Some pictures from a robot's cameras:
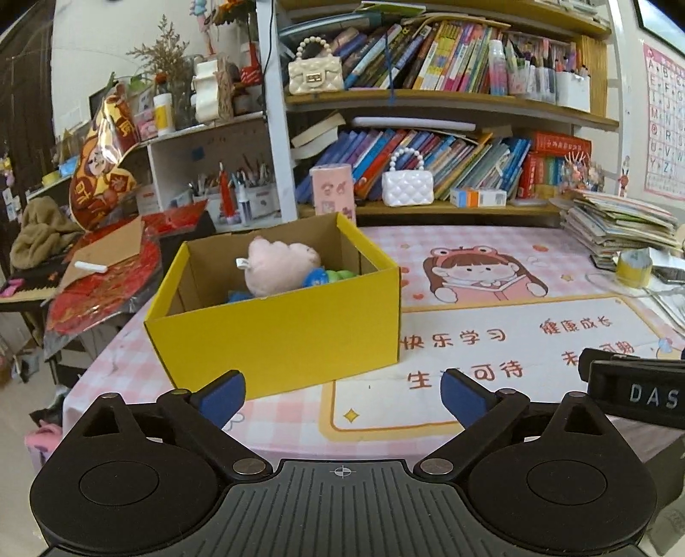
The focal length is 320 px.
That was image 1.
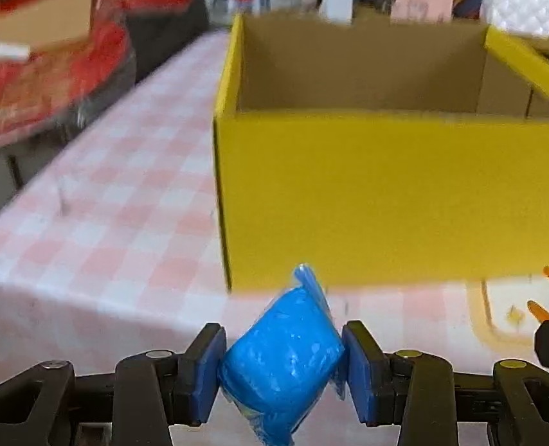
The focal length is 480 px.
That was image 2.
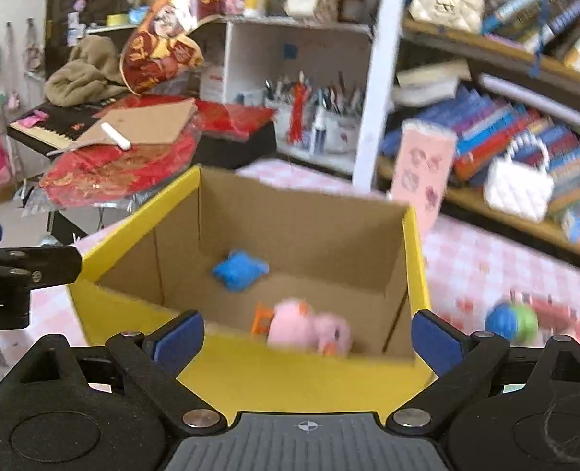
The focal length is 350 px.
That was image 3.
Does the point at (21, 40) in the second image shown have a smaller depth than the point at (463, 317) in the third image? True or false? false
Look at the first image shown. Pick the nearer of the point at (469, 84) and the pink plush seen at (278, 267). the pink plush seen at (278, 267)
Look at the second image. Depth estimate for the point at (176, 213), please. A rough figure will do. 14 inches
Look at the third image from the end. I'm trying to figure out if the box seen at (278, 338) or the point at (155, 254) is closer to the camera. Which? the box seen at (278, 338)
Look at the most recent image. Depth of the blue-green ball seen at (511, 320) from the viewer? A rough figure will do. 12 inches
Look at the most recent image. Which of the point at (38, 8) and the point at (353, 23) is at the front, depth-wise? the point at (353, 23)
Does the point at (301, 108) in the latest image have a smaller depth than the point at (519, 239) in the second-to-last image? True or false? false
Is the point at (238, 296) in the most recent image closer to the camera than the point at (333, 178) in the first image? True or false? true
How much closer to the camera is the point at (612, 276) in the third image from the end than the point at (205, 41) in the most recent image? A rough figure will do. 15 inches
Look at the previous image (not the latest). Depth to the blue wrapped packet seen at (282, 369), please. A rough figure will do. 5 inches
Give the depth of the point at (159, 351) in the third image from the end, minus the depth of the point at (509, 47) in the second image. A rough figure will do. -4 inches
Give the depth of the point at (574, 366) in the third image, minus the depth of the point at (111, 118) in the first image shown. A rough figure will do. -23 inches
